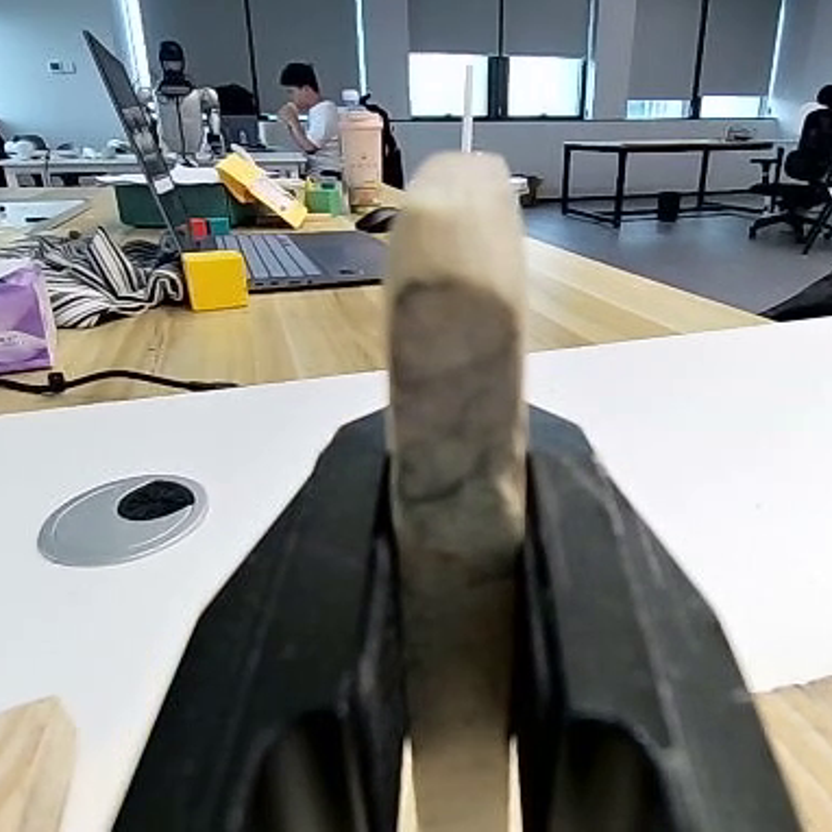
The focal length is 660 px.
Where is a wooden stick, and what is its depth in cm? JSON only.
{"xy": [480, 408], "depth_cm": 6.0}
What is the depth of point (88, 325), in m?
0.453
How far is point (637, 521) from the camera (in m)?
0.066
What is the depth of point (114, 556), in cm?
19.7
